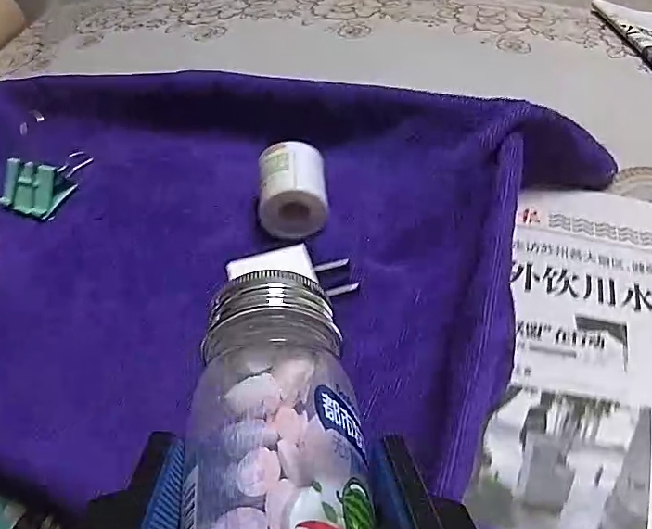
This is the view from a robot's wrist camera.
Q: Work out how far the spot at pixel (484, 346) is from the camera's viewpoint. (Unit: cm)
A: 16.3 cm.
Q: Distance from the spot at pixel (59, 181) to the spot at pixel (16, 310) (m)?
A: About 0.077 m, straight-line.
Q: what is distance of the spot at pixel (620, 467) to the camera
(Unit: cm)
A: Maybe 16.7 cm.
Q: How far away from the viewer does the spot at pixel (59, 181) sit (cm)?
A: Its depth is about 27.1 cm.
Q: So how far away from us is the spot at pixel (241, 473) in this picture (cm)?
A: Depth: 9.1 cm.
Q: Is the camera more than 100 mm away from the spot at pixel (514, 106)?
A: Yes.
